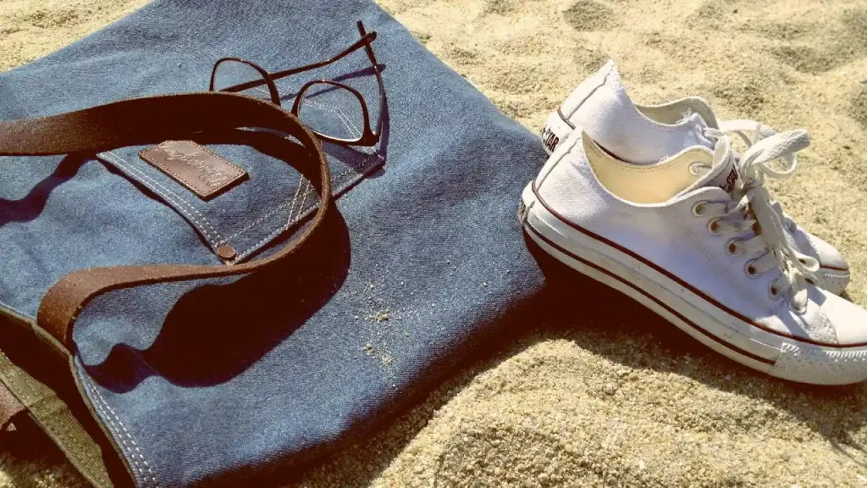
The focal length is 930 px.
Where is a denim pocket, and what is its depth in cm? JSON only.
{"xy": [248, 198], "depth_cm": 62.4}
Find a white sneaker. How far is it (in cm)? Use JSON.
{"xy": [666, 141], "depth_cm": 71.0}
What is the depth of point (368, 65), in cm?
73.8
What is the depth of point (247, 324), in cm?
58.4
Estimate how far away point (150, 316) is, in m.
0.572
